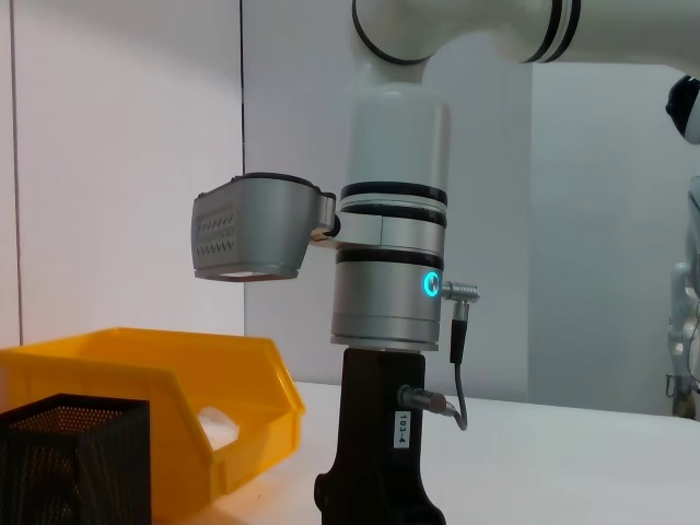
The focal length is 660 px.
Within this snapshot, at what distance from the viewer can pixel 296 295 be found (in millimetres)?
946

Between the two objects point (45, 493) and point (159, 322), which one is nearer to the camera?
point (45, 493)

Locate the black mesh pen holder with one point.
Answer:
[71,461]

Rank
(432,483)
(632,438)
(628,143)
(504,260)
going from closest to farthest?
(432,483)
(632,438)
(504,260)
(628,143)

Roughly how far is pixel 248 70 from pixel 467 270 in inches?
16.58

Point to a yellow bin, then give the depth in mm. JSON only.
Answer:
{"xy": [164, 406], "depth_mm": 479}

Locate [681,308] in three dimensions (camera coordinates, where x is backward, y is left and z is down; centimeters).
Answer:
(-215.1, -108.3, 13.9)

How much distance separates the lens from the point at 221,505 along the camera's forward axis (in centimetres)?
53.3

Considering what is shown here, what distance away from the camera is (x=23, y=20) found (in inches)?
23.53

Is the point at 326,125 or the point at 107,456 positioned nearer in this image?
the point at 107,456

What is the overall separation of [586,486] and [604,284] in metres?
2.226

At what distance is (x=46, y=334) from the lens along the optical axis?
626mm

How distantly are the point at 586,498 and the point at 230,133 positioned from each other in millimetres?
642

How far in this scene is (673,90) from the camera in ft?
6.450

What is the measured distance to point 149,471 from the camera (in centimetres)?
43.2

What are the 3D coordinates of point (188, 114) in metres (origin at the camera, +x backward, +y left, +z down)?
(-0.838, 0.193, -0.189)

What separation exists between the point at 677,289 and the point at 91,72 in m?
2.018

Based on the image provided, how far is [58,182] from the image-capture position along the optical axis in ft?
2.090

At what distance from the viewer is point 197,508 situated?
0.480m
